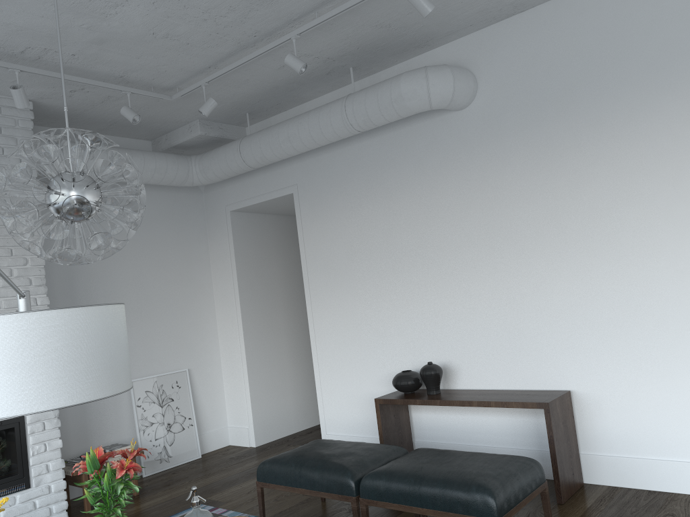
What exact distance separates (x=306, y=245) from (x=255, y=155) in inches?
36.6

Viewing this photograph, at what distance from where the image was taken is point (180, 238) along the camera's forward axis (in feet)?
20.4

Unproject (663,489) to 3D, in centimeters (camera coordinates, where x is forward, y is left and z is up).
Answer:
(365, -194, -141)

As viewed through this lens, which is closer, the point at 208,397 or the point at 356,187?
the point at 356,187

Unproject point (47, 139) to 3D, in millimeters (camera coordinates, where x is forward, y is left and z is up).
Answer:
(2360, 1175, 470)

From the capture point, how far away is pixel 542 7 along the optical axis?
405 centimetres

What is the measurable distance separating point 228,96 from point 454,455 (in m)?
3.44

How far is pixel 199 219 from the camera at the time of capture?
642 centimetres

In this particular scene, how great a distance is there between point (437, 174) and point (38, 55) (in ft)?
9.50

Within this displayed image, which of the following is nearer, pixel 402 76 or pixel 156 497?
pixel 402 76

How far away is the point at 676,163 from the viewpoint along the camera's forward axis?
140 inches

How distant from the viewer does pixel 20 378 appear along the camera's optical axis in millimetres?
1169

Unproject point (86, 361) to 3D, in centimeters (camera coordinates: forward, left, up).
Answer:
(125, 54, -22)

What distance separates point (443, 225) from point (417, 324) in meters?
0.83

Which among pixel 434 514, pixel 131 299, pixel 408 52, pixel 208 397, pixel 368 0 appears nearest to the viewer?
pixel 434 514

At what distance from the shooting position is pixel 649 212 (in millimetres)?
3662

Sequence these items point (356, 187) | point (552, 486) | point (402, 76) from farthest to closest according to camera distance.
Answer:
point (356, 187) > point (402, 76) > point (552, 486)

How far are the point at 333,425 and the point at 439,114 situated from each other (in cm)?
285

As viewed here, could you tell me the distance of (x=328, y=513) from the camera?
3972 mm

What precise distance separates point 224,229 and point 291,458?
3.16 metres

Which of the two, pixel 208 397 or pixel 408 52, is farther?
pixel 208 397

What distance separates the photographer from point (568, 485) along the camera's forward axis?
3.73 meters

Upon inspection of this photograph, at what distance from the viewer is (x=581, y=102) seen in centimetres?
390
